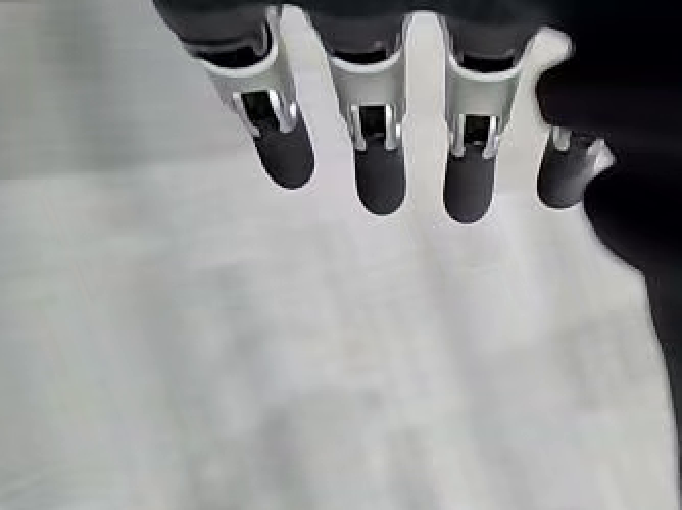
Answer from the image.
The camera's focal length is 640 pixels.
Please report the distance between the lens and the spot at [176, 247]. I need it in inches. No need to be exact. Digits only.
28
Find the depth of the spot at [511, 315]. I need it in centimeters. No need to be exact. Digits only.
86
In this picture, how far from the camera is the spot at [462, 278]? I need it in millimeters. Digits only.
848
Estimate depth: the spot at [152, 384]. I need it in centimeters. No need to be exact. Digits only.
66
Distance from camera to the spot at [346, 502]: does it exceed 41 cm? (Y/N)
Y
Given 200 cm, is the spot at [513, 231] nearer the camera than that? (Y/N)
Y
